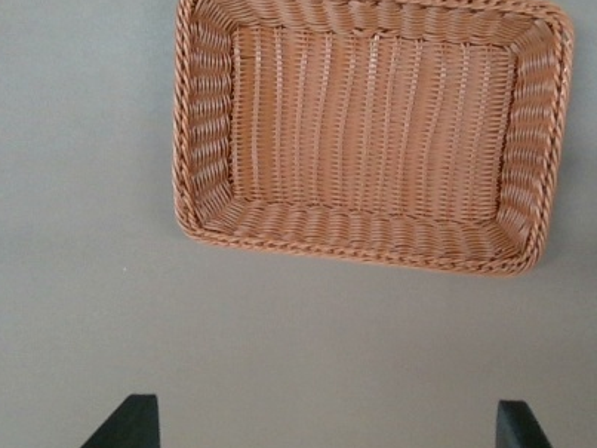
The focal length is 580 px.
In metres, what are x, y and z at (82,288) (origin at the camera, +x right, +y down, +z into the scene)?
(-0.229, 0.069, 0.645)

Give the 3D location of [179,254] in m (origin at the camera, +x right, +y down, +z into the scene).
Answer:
(-0.122, 0.032, 0.618)

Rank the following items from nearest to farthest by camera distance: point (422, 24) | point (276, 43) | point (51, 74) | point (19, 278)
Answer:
point (422, 24)
point (276, 43)
point (51, 74)
point (19, 278)

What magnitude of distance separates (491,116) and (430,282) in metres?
0.18

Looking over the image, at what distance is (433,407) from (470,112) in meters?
0.31

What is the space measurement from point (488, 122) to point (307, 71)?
0.18 metres

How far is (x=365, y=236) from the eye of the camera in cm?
54.4

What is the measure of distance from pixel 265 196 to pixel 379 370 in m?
0.22

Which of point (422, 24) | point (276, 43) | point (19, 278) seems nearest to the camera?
point (422, 24)

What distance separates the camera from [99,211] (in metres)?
0.62

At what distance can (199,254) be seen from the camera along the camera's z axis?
2.018ft

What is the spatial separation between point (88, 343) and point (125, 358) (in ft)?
0.14

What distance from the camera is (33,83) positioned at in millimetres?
605

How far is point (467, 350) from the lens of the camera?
589 mm

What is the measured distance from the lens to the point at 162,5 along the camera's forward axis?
1.859ft

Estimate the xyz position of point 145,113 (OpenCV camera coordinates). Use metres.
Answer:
(-0.151, -0.111, 0.592)

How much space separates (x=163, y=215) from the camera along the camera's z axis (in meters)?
0.61

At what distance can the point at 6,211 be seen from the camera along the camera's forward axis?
639mm

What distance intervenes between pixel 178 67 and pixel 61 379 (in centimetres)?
38.0

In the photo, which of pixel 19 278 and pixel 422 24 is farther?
pixel 19 278

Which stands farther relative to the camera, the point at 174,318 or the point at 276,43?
the point at 174,318

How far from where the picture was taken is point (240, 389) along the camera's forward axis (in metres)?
0.64

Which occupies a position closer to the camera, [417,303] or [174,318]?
[417,303]
